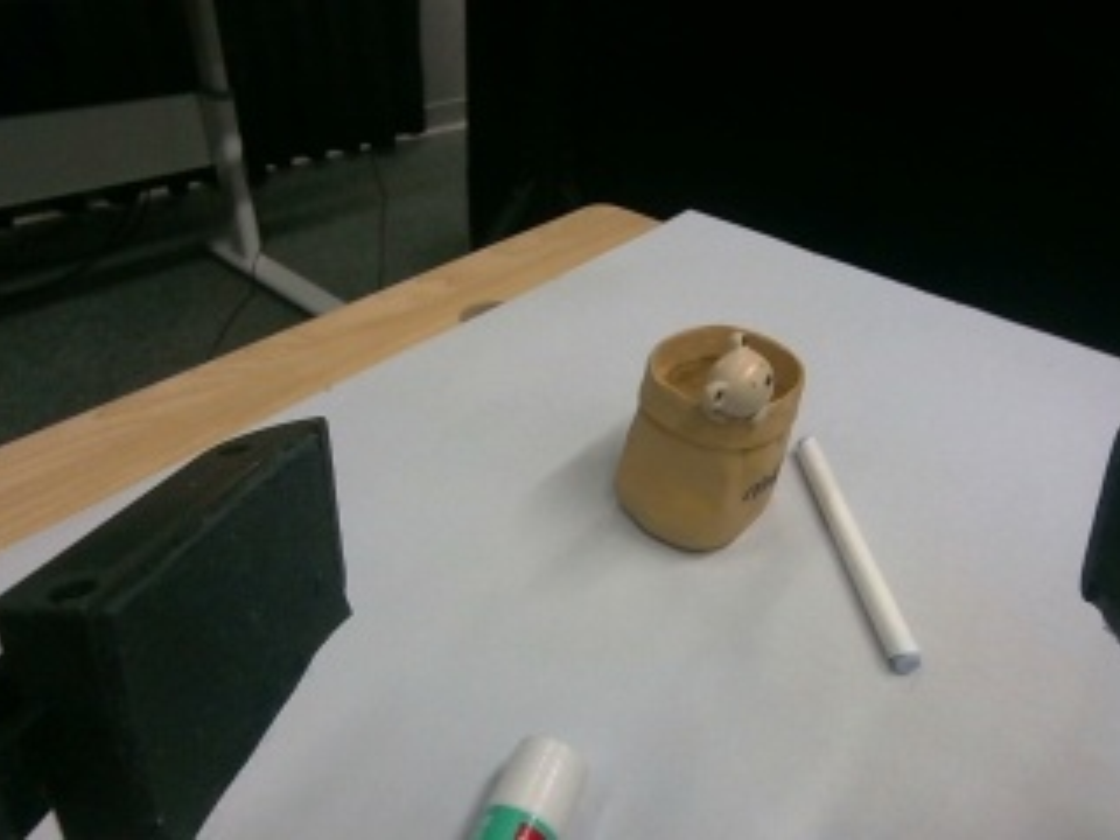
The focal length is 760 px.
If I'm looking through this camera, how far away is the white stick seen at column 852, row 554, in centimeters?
35.1 centimetres.

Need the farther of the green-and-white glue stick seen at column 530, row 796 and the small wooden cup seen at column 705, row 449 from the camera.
The small wooden cup.

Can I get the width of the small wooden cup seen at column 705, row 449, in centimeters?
6.9 centimetres.

